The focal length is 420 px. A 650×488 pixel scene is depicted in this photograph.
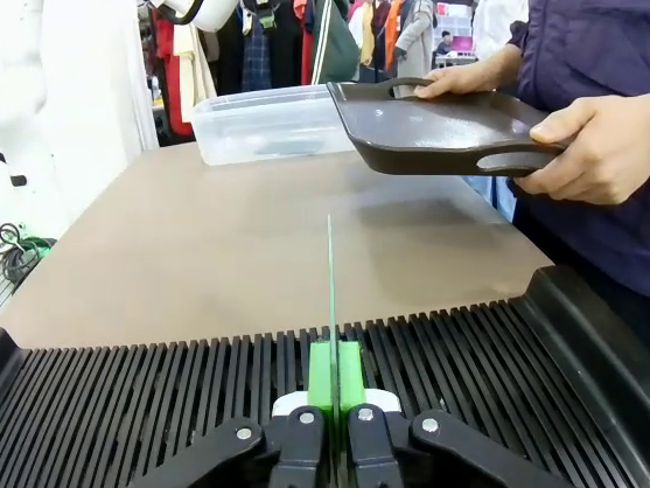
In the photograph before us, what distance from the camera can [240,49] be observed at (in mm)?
1757

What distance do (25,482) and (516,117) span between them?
642mm

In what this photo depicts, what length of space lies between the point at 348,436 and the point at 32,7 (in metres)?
0.953

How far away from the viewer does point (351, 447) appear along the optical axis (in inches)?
4.10

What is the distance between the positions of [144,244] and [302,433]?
433mm

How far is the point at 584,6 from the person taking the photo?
1.150ft

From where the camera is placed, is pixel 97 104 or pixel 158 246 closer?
pixel 158 246

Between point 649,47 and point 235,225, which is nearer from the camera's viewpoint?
point 649,47

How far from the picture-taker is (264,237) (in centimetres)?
46.8

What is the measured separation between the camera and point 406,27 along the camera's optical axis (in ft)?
9.317

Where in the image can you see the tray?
[447, 131]

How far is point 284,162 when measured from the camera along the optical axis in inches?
28.55

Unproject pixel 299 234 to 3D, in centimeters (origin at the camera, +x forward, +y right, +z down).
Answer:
(47.0, -2.9, -1.1)

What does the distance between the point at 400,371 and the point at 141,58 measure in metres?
2.230

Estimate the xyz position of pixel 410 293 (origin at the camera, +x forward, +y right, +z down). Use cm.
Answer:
(35.2, 7.3, 4.2)

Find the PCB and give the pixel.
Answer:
(330, 292)

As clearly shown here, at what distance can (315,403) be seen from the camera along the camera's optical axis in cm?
13.1

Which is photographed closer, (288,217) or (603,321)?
(603,321)

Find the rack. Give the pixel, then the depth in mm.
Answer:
(130, 410), 227 mm

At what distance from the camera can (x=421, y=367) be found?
9.96 inches
